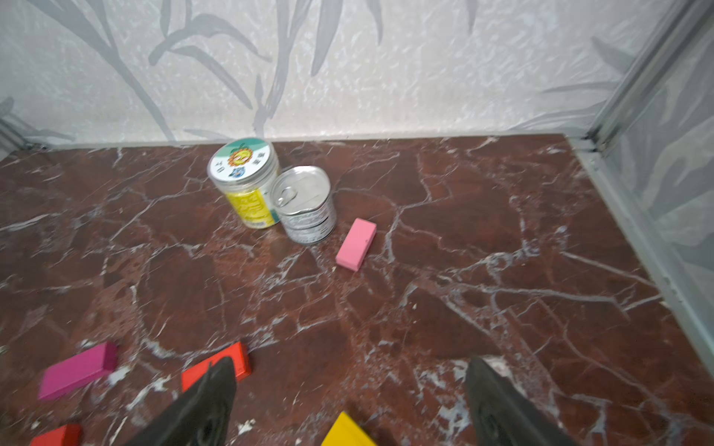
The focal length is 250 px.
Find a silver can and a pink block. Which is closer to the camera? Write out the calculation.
Silver can: pixel (301, 189), depth ≈ 30.6 cm
Pink block: pixel (93, 364), depth ≈ 26.2 cm
Comparison: 26.2 < 30.6
Closer: pink block
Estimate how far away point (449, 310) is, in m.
0.27
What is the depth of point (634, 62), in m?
0.36
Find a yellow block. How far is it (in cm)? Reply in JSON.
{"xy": [350, 432], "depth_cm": 21.0}
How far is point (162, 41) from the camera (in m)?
0.40
